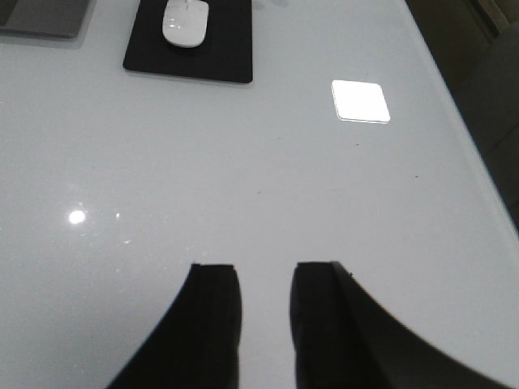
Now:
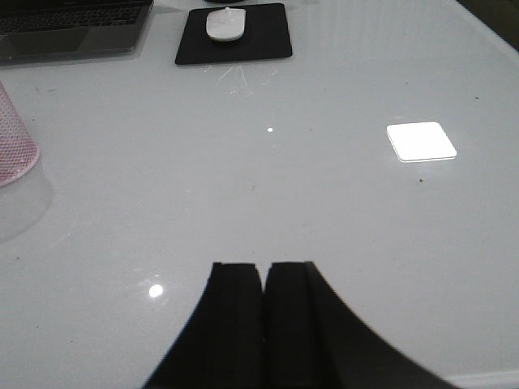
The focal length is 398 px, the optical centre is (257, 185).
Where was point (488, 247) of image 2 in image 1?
hidden
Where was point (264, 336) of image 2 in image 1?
on the gripper
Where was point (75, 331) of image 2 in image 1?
out of view
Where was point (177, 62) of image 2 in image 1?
[125, 66]
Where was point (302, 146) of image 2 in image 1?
[249, 213]
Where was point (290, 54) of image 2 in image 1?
[251, 80]
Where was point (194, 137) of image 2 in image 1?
[138, 183]
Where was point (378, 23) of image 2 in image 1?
[343, 53]
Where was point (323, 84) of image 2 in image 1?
[279, 130]
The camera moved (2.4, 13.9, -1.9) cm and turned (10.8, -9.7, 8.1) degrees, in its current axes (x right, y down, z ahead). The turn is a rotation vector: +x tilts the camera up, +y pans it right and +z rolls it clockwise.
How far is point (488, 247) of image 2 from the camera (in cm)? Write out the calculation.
In image 1: hidden, so can't triangulate
Estimated depth ≈ 30.3 cm
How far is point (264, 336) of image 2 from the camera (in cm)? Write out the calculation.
In image 1: it moves with the camera, so can't triangulate
Estimated depth ≈ 8.9 cm
